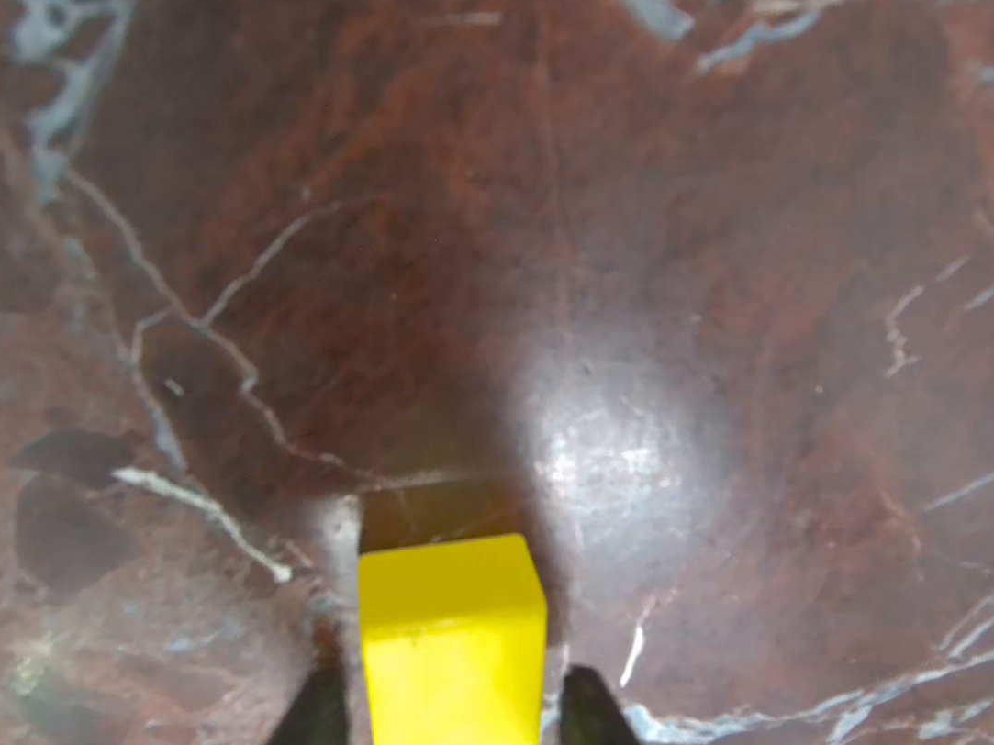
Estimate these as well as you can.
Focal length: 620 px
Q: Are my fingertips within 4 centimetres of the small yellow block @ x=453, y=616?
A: yes
